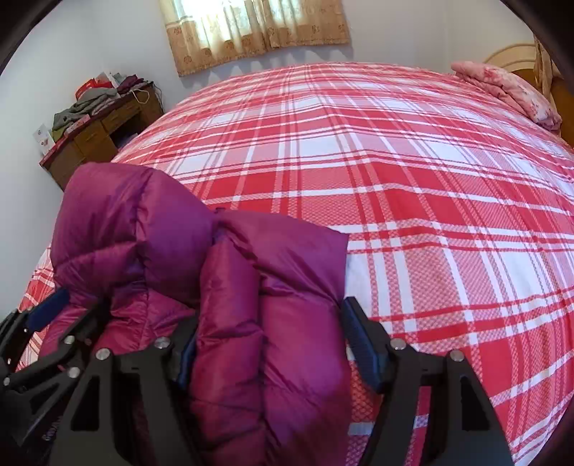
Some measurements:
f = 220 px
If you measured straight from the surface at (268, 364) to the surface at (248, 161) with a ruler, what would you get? 200 mm.
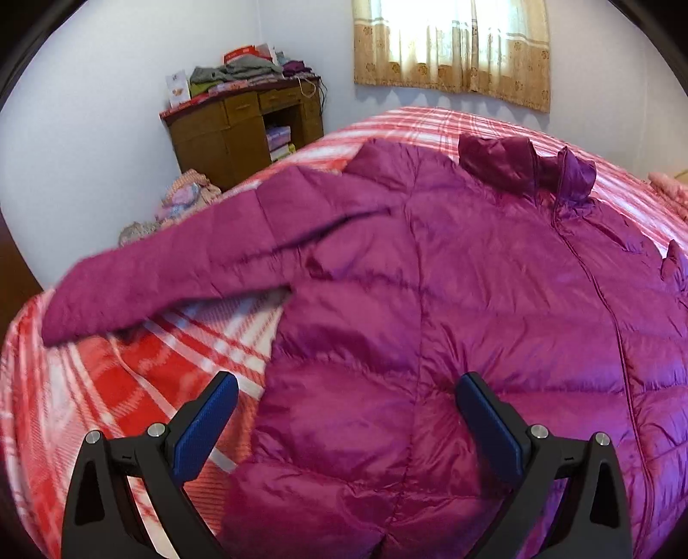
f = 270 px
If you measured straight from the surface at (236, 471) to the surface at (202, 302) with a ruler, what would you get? 113 mm.
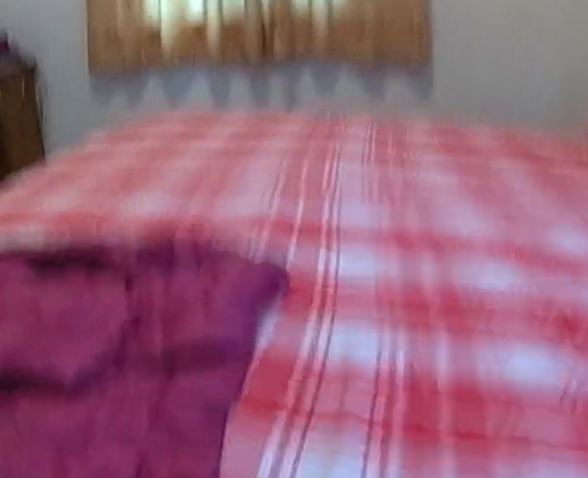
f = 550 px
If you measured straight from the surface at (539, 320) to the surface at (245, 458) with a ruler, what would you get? 318 mm.
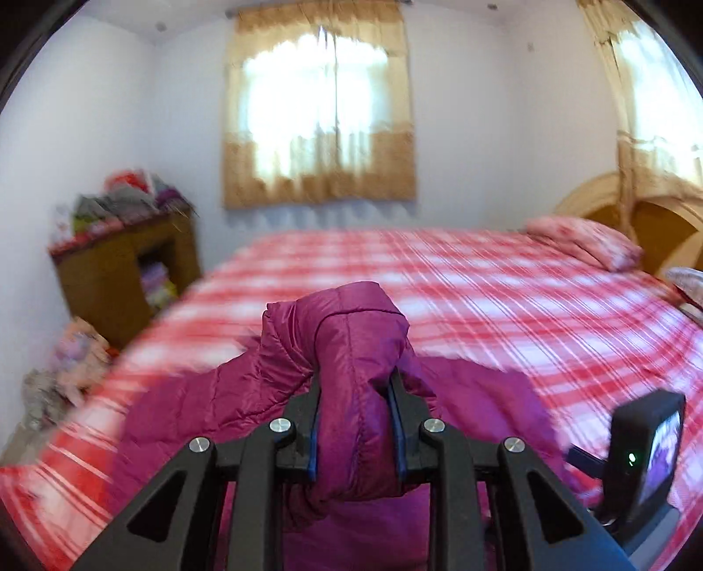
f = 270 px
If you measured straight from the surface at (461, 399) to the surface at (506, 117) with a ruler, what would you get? 2313 mm.
